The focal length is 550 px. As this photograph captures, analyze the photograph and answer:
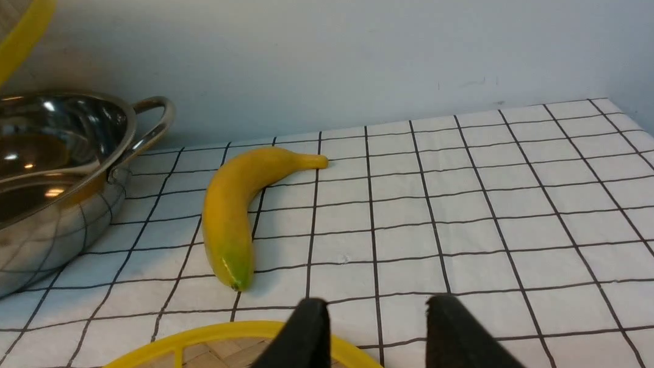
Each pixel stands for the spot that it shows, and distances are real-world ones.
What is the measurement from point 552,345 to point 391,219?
167mm

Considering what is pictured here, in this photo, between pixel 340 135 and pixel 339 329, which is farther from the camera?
pixel 340 135

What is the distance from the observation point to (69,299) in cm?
40.4

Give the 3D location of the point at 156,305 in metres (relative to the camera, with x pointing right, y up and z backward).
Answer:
(-0.117, -0.084, -0.388)

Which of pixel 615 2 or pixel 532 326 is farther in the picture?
pixel 615 2

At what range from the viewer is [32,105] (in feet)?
1.783

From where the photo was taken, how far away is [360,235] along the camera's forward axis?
431 millimetres

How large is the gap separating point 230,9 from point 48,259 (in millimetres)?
270

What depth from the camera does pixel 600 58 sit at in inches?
21.90

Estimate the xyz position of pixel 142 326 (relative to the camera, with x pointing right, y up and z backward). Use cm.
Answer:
(-12.1, -9.4, -37.2)

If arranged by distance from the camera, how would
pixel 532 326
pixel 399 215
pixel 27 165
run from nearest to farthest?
pixel 532 326
pixel 399 215
pixel 27 165

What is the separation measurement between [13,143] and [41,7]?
7.50 inches

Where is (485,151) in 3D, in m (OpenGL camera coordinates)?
(0.151, 0.031, -0.519)

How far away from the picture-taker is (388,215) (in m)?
0.451

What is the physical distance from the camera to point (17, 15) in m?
0.383

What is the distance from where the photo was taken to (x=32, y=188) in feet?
1.734

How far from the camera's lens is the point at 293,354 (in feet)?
0.294

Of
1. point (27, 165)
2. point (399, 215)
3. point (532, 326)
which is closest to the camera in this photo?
point (532, 326)

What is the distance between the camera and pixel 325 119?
0.596m

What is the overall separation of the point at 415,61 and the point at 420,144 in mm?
85

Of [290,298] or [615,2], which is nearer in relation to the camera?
[290,298]

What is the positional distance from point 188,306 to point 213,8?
28.7 cm
